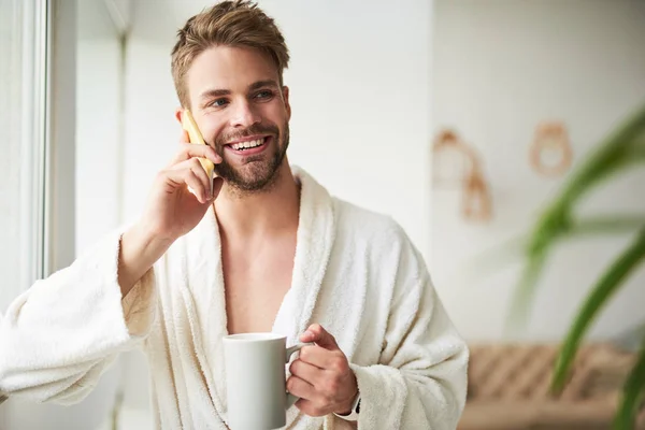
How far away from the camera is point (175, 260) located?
117 centimetres

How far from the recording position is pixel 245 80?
1.15 m

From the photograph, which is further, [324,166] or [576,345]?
[324,166]

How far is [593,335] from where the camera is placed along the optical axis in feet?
11.5

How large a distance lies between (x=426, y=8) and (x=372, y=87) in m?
0.29

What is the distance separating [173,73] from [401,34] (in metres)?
0.96

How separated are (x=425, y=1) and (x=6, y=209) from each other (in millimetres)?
1393

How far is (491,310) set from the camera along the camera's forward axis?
3.55 metres

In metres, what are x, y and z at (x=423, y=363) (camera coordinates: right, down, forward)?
(0.17, 0.26, 1.12)

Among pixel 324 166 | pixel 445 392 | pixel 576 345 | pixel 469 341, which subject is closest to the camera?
pixel 576 345

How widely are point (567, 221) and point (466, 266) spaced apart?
358 cm

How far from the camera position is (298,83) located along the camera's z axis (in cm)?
188

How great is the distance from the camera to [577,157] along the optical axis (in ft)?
11.5

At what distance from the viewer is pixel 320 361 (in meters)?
0.86

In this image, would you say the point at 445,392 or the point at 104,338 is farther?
the point at 445,392

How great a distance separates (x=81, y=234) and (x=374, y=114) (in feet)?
3.08

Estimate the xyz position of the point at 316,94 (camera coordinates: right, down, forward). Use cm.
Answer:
(-2, -36, 192)

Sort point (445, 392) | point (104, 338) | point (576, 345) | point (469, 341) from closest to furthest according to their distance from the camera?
point (576, 345)
point (104, 338)
point (445, 392)
point (469, 341)

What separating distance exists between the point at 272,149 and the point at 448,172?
98.6 inches

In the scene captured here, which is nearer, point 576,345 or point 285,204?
point 576,345

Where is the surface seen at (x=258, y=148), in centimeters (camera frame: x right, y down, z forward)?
(-11, -12, 116)

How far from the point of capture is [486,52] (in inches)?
137

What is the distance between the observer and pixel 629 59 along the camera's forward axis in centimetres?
345
